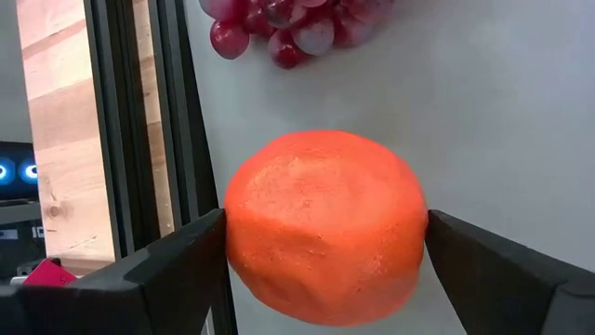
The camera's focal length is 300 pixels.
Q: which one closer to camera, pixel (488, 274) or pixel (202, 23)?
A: pixel (488, 274)
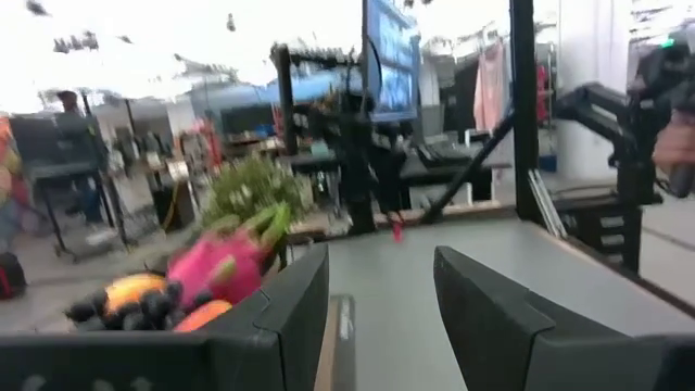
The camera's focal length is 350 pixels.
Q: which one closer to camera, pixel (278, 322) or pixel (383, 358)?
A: pixel (278, 322)
